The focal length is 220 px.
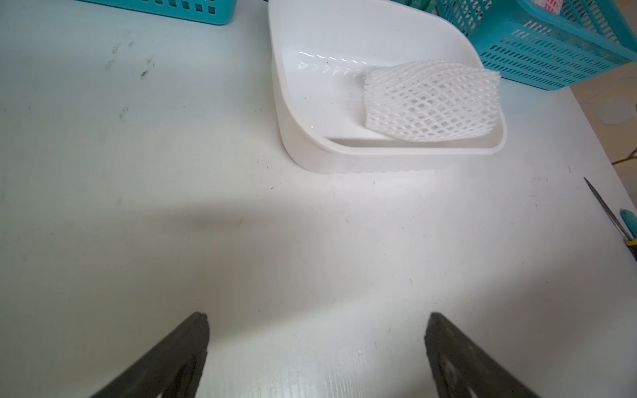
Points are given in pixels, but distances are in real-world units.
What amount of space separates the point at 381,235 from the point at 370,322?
73 mm

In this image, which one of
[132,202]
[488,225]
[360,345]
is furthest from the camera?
[488,225]

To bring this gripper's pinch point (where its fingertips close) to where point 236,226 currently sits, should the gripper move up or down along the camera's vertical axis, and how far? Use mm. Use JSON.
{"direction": "up", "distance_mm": 29}

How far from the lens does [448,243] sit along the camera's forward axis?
0.800 feet

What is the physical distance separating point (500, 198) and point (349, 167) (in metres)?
0.24

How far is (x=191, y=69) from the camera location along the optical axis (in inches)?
8.02

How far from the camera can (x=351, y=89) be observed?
0.853 ft

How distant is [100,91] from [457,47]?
0.36 meters

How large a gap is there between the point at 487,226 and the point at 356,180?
0.18 meters

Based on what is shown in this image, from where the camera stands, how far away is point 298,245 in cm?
18.9

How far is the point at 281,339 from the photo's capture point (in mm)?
165

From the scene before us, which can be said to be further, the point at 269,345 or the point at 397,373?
the point at 397,373

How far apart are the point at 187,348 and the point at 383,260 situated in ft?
0.56

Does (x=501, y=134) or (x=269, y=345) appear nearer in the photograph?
(x=269, y=345)

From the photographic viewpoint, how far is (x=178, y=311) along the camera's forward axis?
0.492 ft

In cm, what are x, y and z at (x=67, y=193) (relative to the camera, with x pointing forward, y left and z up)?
(14.8, 16.7, 0.2)

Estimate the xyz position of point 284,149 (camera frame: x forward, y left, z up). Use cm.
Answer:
(21.1, 3.1, 4.3)

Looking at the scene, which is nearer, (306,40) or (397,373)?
(397,373)

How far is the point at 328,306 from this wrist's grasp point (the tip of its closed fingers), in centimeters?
9.5

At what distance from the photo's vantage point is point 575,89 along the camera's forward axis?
20.95 inches

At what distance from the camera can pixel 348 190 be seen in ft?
0.73

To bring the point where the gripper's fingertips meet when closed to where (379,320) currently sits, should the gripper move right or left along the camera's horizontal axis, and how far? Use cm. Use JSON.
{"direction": "right", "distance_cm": 5.4}

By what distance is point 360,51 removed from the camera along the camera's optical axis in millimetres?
261

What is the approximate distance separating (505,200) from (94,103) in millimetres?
449

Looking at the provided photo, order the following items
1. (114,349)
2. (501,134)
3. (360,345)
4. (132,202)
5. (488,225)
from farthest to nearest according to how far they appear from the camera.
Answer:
(488,225) > (501,134) > (360,345) > (132,202) > (114,349)

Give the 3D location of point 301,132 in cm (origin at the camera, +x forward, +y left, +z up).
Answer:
(15.4, 1.1, 4.2)

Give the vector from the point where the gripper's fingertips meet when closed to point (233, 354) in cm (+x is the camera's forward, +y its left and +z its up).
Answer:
(5.8, 5.8, -5.1)
